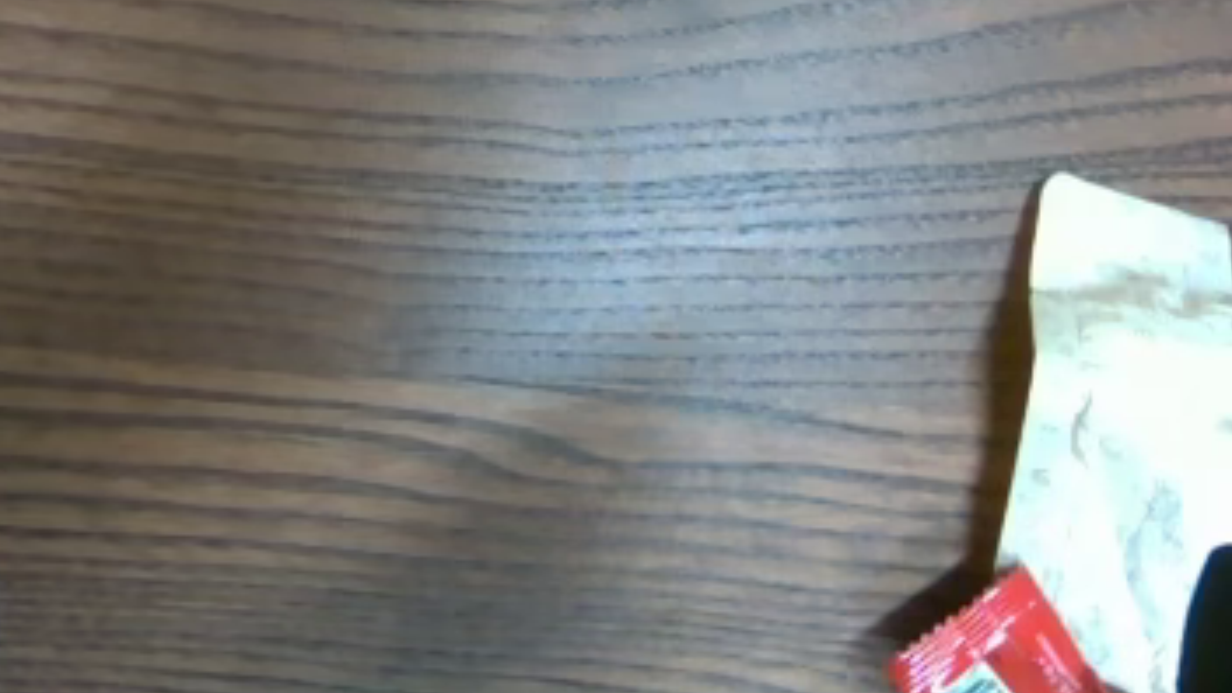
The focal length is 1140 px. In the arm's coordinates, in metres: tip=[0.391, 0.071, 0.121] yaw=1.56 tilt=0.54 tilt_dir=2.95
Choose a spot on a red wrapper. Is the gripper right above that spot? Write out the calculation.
Red wrapper: pixel (999, 680)
Going straight down, the gripper lands at: (497, 429)
Error right in the image: about 0.094 m
Error up in the image: about -0.046 m
Image right, in the arm's axes = (cos(yaw), sin(yaw)) = (cos(1.56), sin(1.56)) = (0.011, 1.000)
Image up, in the arm's axes = (-sin(yaw), cos(yaw)) = (-1.000, 0.011)
Move = error right * image right + error up * image up = 0.094 * (0.011, 1.000) + (-0.046) * (-1.000, 0.011) = (0.047, 0.093) m
New position = tip + move = (0.391, 0.071) + (0.047, 0.093) = (0.438, 0.164) m
Length of the move = sqrt(0.047^2 + 0.093^2) = 0.104 m
Lined up (within 0.02 m)? 0.104 >= 0.02, so no
